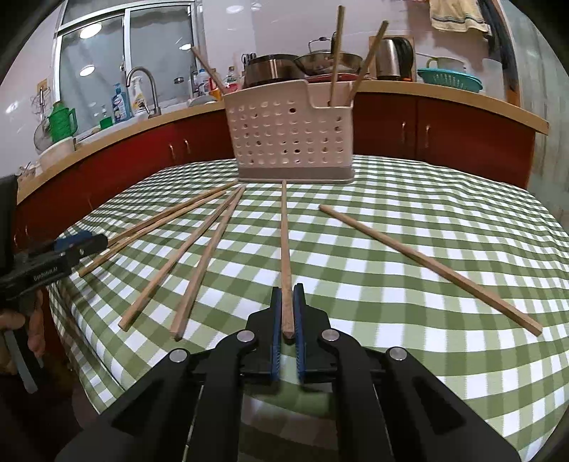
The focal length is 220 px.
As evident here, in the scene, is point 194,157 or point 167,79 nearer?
point 194,157

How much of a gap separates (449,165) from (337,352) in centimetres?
63.3

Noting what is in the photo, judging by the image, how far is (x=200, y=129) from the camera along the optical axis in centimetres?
74.8

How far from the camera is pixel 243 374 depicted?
6.5 cm

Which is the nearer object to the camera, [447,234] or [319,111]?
[447,234]

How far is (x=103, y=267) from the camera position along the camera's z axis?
0.614 feet

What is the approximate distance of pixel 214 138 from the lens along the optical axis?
0.807 m

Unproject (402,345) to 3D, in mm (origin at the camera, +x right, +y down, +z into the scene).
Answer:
(62, 56, 94)

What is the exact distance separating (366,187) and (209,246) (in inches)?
8.16

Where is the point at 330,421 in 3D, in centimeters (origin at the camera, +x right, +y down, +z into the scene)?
(2.0, 7.9, 7.0)

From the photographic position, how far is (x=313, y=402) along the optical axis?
0.079 m

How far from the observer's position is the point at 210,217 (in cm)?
23.3

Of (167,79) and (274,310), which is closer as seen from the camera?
(274,310)

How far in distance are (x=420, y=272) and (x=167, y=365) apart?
0.160 meters

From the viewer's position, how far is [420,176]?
29.3cm

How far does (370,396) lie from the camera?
0.049m

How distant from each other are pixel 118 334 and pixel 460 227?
318mm
